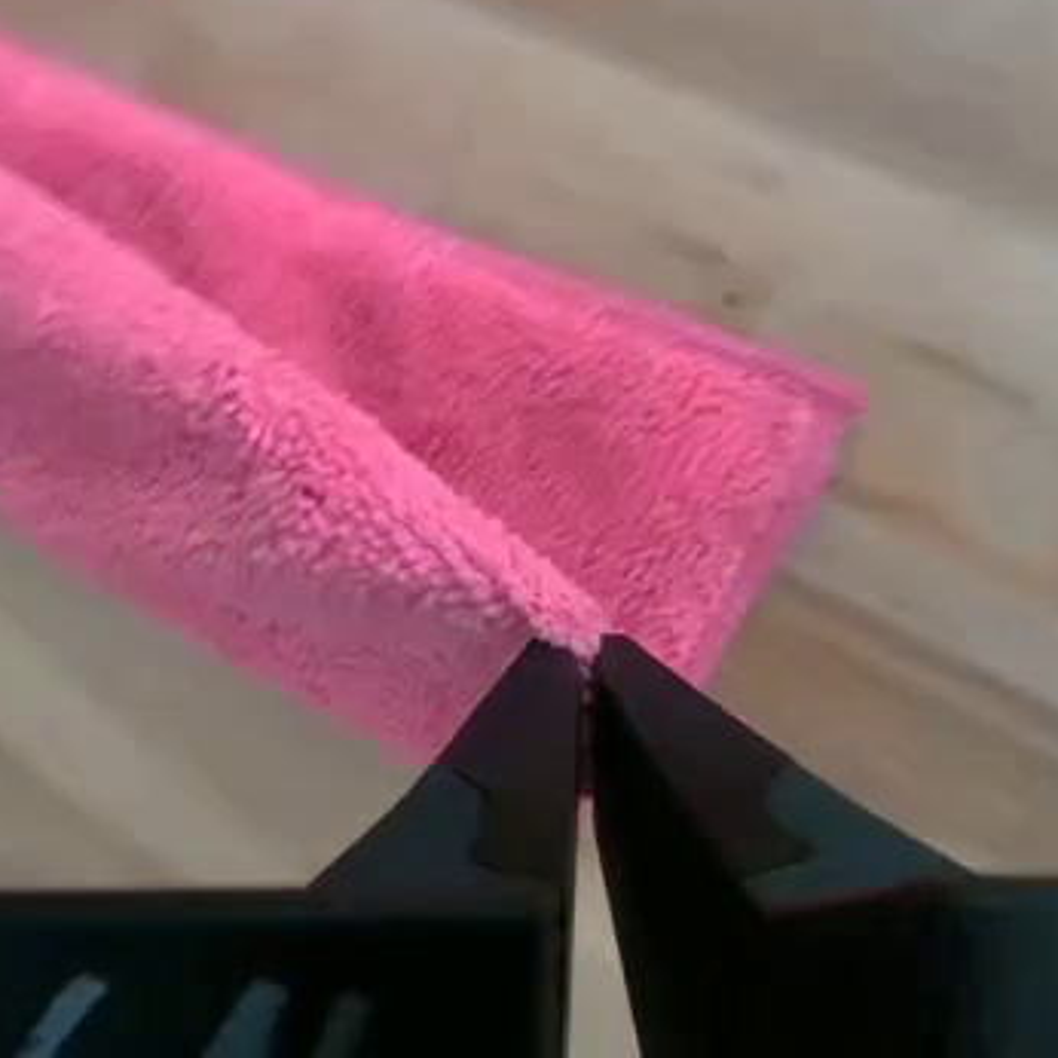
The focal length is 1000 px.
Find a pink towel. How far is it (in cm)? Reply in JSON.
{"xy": [399, 457], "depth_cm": 15.4}
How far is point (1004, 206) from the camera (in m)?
0.14
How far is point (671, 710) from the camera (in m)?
0.09
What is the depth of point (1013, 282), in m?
0.14
